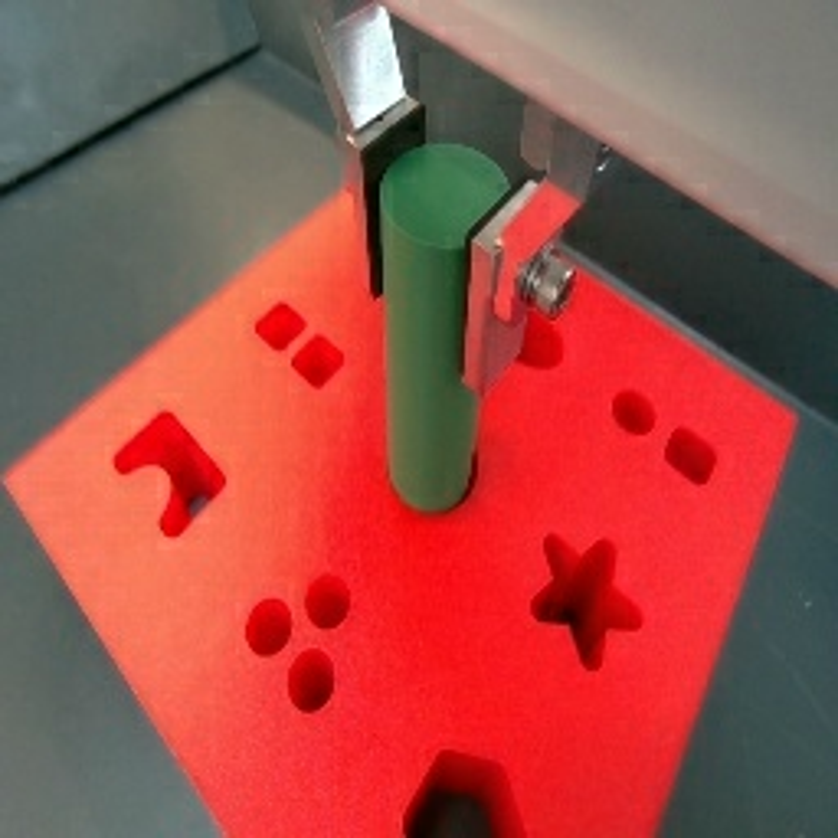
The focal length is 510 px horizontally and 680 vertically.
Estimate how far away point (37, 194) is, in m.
0.355
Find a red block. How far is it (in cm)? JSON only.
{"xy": [319, 653], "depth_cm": 16.5}
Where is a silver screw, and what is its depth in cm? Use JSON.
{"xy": [545, 283], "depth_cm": 10.7}
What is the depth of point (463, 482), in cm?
18.1
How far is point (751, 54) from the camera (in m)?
0.063
